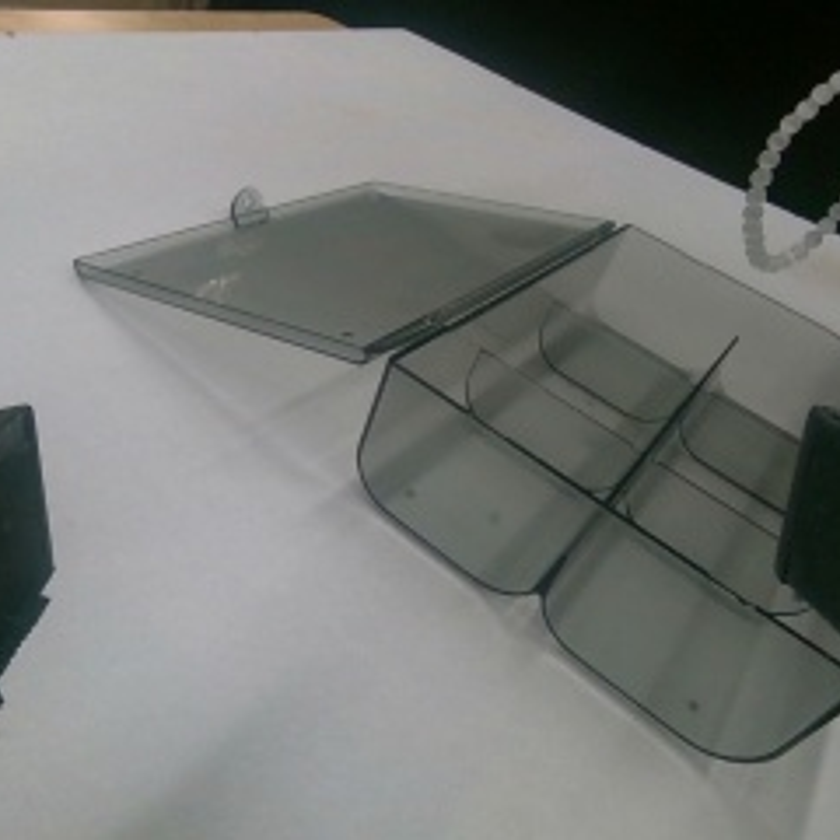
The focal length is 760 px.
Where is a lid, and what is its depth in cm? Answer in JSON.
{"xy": [351, 271], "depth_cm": 31.6}
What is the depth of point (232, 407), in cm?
22.9
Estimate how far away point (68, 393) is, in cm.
21.5
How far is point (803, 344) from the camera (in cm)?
29.0
